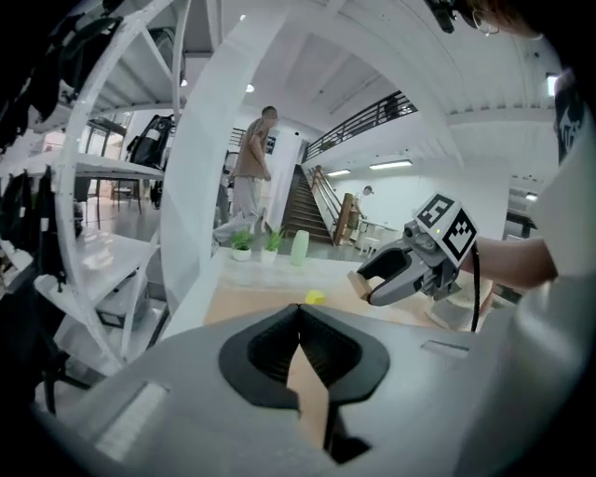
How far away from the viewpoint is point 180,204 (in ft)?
1.699

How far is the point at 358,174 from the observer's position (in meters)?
4.152

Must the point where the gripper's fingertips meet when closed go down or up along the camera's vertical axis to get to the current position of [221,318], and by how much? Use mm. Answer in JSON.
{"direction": "down", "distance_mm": 91}

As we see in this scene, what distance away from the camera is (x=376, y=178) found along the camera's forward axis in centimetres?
355.0

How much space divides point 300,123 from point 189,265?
22.595ft

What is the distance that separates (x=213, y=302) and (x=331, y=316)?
24.9cm

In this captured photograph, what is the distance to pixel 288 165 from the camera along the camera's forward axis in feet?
8.707

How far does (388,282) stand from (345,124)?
16.479ft

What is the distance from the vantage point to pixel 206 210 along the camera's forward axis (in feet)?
1.935

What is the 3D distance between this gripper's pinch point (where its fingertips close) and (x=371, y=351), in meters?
0.068

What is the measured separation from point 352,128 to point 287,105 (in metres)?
3.343

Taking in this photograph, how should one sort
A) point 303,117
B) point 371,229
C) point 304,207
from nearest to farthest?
point 371,229 < point 304,207 < point 303,117

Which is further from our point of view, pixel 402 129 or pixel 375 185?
pixel 375 185

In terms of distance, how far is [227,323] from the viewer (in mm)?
72

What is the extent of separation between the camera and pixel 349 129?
11.156 ft

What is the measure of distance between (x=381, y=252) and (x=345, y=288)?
0.698 ft

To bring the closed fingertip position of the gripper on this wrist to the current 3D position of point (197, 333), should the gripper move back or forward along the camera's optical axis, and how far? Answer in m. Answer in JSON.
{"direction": "back", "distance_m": 0.053}

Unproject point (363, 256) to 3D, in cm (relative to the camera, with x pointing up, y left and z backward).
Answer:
(-47.6, -147.1, -288.9)

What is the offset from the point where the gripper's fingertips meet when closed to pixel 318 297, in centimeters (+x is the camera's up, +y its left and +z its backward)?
(-8.7, -4.2, -18.6)

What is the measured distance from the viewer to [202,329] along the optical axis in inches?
2.44

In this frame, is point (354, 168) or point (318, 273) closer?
point (318, 273)

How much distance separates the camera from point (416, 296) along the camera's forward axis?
41.5cm

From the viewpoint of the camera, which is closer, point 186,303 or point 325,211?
point 186,303

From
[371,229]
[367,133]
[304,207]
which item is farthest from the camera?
[304,207]

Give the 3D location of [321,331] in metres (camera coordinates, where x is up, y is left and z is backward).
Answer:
(-0.059, -0.016, -0.076)

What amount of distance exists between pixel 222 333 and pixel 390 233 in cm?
358.6

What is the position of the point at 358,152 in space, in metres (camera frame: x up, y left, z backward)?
(2.135, -1.611, -3.148)
